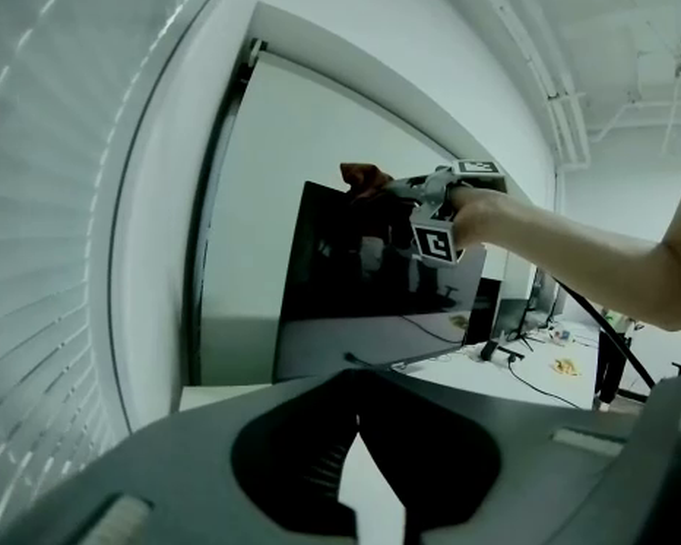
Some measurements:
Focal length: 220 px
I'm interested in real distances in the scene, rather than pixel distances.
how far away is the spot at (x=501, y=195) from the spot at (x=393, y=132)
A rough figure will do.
30 inches

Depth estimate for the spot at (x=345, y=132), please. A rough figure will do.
28 inches

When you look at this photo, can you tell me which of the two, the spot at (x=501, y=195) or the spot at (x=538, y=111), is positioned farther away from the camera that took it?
The spot at (x=538, y=111)

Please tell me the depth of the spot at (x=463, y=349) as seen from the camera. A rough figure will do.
37 inches

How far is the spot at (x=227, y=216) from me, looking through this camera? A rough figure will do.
23 inches

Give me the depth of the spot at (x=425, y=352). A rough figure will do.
23 inches

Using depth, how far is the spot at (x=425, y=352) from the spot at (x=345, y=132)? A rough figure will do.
31 inches

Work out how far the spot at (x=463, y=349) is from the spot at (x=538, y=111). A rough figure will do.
96 inches

